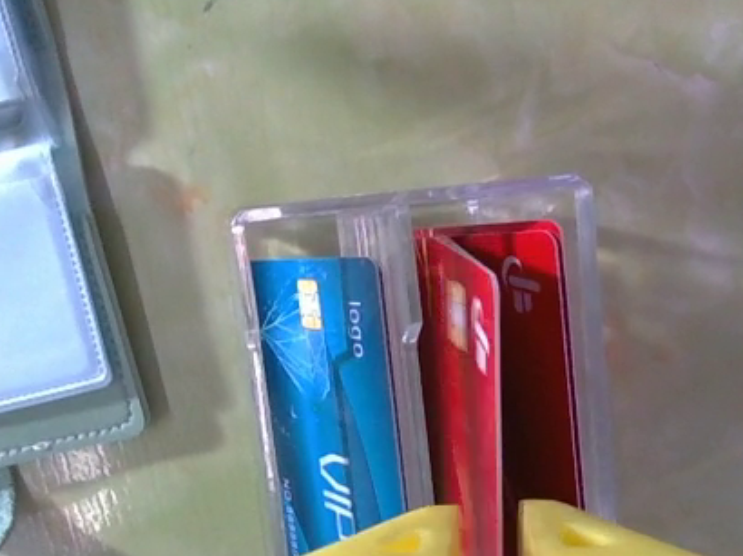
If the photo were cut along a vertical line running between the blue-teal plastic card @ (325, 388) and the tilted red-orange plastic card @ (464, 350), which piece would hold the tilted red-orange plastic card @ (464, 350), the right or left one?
Right
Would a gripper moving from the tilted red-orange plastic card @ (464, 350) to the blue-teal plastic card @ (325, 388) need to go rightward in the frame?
No
